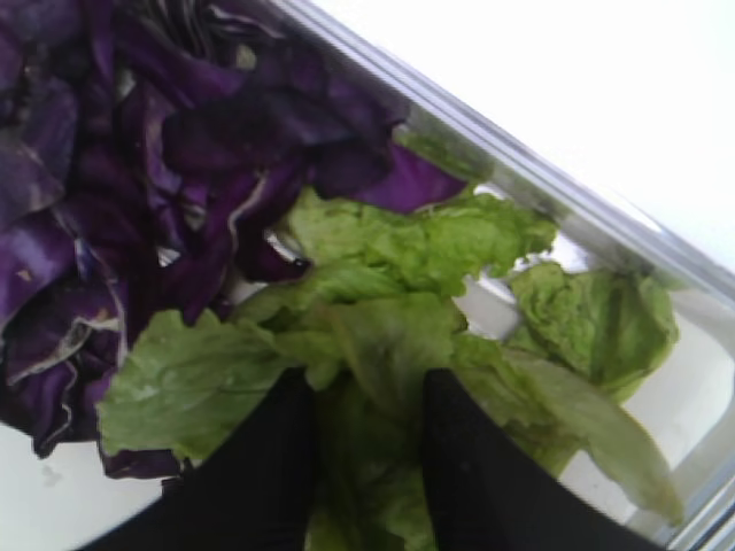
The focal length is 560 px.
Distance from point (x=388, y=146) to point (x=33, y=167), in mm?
Roughly 75 mm in a straight line.
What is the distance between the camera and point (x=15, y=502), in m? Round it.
Its depth is about 0.17 m.
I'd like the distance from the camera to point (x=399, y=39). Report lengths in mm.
It's 134 mm away.
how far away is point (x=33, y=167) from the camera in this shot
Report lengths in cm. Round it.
Somewhere near 12 cm.
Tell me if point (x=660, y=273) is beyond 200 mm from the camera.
nope
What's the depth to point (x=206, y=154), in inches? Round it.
Roughly 5 in from the viewpoint.
